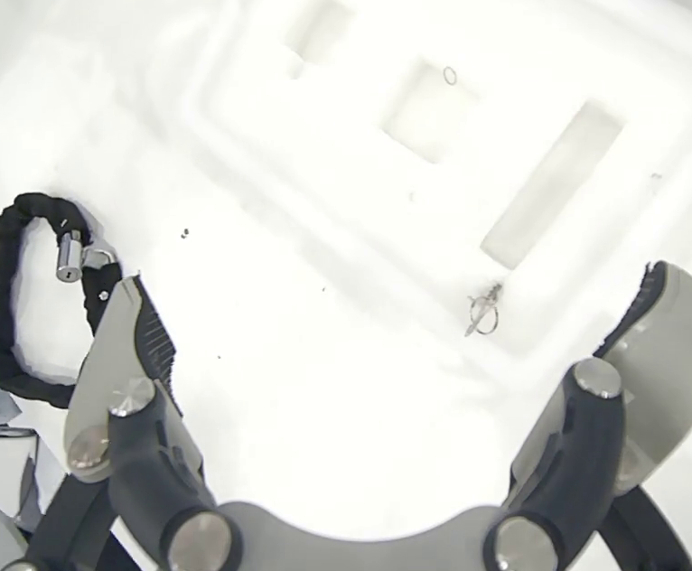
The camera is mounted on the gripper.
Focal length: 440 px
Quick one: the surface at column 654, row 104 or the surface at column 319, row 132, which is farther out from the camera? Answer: The surface at column 319, row 132 is deeper.
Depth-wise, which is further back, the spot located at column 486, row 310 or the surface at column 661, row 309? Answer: The spot located at column 486, row 310 is the more distant one.
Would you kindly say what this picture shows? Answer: It shows a robot gripper's open fingers over a white surface, with a white tray that has recesses in it, a small metal ring with something attached, and a looped lock at the left.
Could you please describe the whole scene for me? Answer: The view looks down past two open gripper fingers onto a bright white surface. A white tray with rectangular recesses fills much of the upper right, and a small metal ring with something attached lies near its lower edge. On the left is a looped lock with a metal padlock, partly hidden by one of the fingers.
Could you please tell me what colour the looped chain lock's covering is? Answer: The covering of the looped chain lock is black.
